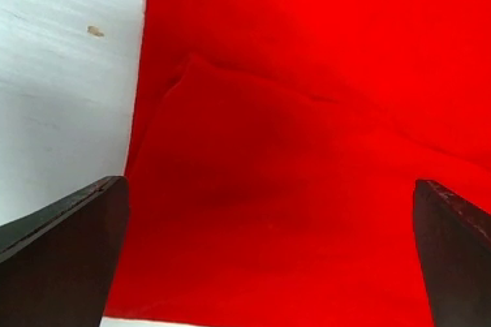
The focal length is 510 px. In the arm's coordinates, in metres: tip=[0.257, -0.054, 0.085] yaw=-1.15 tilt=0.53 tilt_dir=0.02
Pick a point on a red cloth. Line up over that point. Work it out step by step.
Red cloth: at (465, 3)
Going straight down, the gripper lands at: (235, 103)
Error right in the picture ~ 0.100 m
Error up in the picture ~ 0.040 m
Picture right, in the arm's axes = (cos(yaw), sin(yaw)) = (cos(-1.15), sin(-1.15)) = (0.408, -0.913)
Picture up, in the arm's axes = (-sin(yaw), cos(yaw)) = (0.913, 0.408)
Move = error right * picture right + error up * picture up = 0.100 * (0.408, -0.913) + 0.040 * (0.913, 0.408) = (0.077, -0.075) m
New position = tip + move = (0.257, -0.054) + (0.077, -0.075) = (0.334, -0.129) m
Distance to move = sqrt(0.077**2 + (-0.075)**2) = 0.107 m
Already lined up (within 0.02 m)? 0.107 >= 0.02, so no
